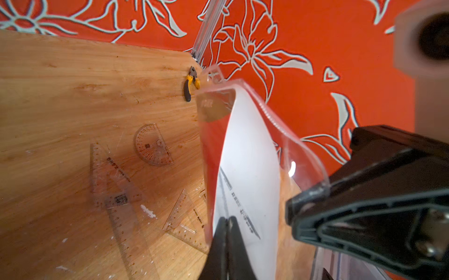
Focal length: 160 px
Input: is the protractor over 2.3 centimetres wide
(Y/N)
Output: Y.
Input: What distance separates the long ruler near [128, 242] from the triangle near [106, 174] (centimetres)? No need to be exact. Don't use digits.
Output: Ten centimetres.
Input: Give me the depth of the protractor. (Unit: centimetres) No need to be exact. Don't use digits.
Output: Thirty-one centimetres.
